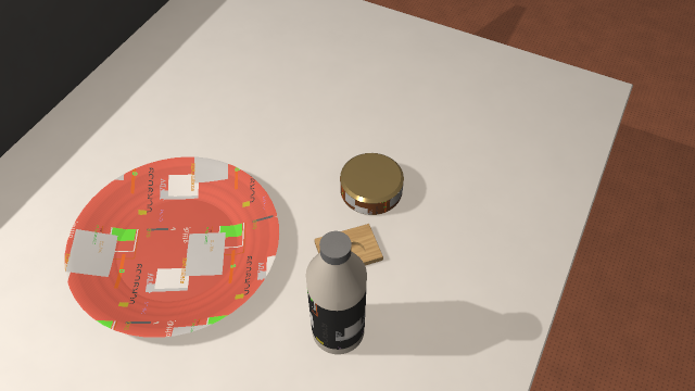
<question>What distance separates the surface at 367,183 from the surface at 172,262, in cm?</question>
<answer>27.0 centimetres.</answer>
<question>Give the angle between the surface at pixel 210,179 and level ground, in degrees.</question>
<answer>22°.</answer>
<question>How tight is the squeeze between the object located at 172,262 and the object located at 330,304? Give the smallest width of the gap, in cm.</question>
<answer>7.2 centimetres.</answer>
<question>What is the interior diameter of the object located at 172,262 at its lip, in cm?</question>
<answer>26.1 centimetres.</answer>
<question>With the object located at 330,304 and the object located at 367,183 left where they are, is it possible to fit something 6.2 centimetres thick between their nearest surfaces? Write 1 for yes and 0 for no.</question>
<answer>1</answer>
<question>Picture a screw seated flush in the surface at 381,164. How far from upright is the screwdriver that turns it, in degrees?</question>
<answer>0°.</answer>
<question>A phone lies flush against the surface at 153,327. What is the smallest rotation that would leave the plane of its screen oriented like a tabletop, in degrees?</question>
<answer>22°.</answer>
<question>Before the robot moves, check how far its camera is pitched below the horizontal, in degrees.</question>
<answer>54°.</answer>
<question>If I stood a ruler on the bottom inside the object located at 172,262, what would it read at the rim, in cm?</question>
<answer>2.2 centimetres.</answer>
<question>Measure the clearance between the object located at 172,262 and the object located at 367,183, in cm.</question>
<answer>9.2 centimetres.</answer>
